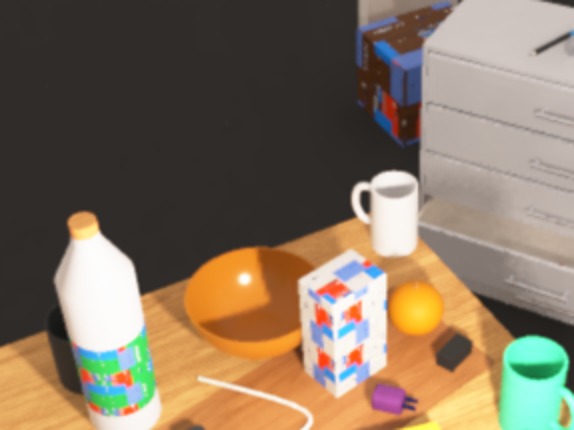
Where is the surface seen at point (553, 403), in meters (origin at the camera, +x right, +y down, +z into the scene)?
(0.314, 0.222, 1.333)

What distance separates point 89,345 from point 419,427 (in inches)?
15.77

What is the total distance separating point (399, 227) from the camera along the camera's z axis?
1.620m

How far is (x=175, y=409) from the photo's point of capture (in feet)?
4.768

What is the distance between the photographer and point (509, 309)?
273.6 cm

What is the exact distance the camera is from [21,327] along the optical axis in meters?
2.789

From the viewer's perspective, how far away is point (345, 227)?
171.6cm

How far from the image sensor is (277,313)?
1.572m

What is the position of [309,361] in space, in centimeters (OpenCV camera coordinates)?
(2.9, 18.8, 146.6)

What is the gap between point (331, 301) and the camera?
135.7 centimetres

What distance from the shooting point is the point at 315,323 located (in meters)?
1.405

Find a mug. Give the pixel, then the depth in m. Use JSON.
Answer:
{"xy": [535, 397], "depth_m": 1.319}
